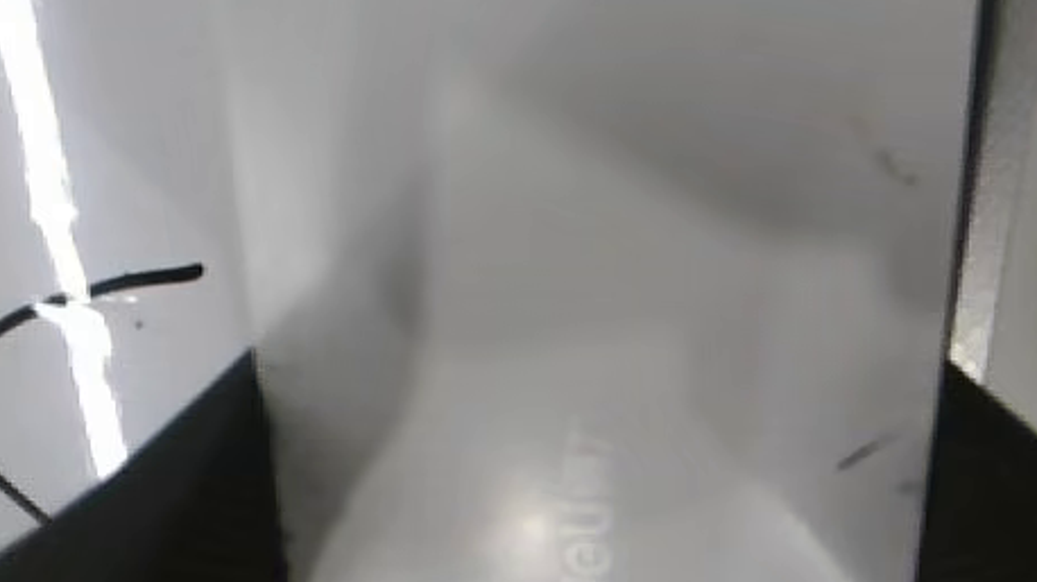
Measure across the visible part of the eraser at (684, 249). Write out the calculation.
Physical span ~ 5.9 cm
Edges: (243, 249), (952, 249)
Span in the image = 952 - 243 = 709 px
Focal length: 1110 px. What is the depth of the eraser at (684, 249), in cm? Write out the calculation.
Depth = focal length * physical span / span in the image = 1110 * 5.9 / 709 = 9.2 cm
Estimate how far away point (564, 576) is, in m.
0.102
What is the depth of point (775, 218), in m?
0.090
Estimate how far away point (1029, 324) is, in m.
0.146
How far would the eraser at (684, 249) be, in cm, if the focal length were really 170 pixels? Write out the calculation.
Depth = focal length * physical span / span in the image = 170 * 5.9 / 709 = 1.4 cm
